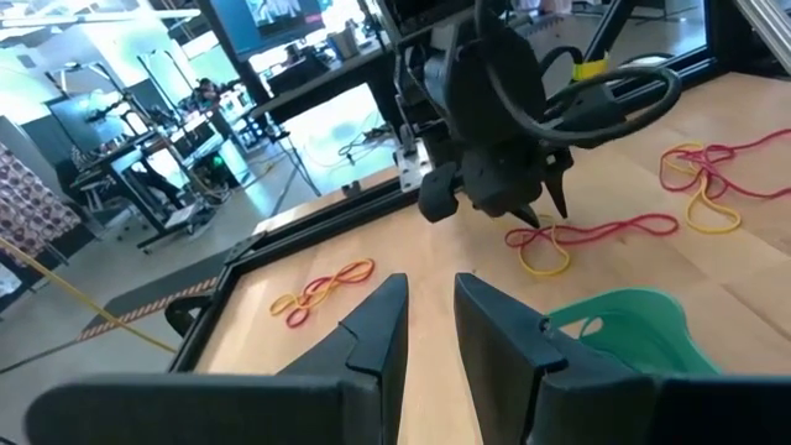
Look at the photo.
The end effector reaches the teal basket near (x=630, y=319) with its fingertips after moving 12.3 cm to the right, 7.3 cm down and 10.1 cm forward.
